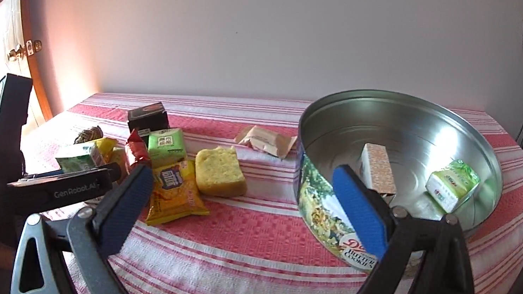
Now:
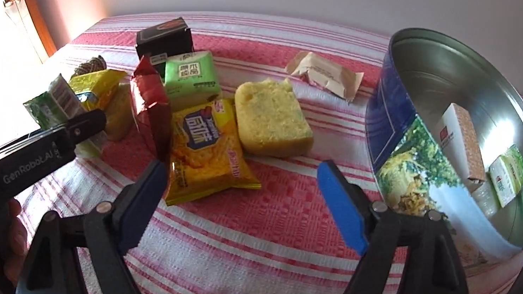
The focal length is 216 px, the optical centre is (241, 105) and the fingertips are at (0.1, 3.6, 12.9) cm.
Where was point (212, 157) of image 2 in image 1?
[177, 194]
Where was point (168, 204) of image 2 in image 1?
[148, 224]
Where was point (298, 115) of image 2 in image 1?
[236, 168]
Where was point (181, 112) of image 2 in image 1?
[159, 168]
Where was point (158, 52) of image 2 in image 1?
[144, 127]
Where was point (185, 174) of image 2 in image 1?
[159, 204]
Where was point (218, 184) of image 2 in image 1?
[182, 211]
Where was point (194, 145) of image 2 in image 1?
[166, 187]
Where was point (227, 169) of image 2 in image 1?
[186, 200]
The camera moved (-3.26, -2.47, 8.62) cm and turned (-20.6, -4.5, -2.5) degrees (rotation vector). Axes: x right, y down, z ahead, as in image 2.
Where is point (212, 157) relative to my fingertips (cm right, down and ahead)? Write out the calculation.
In image 1: (177, 194)
Lens distortion: too large to triangulate
Estimated depth ≈ 13.8 cm
Right of the camera ≈ -1.9 cm
Down from the camera ≈ 3.5 cm
From the fingertips = (right, down, depth) − fingertips = (-1.9, 3.5, 13.8) − (0.1, 3.6, 12.9) = (-2.0, -0.1, 0.9) cm
Between the fingers? maybe
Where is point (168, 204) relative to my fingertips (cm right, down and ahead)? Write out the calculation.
In image 1: (148, 224)
Lens distortion: too large to triangulate
Estimated depth ≈ 12.4 cm
Right of the camera ≈ -4.7 cm
Down from the camera ≈ 6.4 cm
From the fingertips = (right, down, depth) − fingertips = (-4.7, 6.4, 12.4) − (0.1, 3.6, 12.9) = (-4.8, 2.8, -0.5) cm
Between the fingers? no
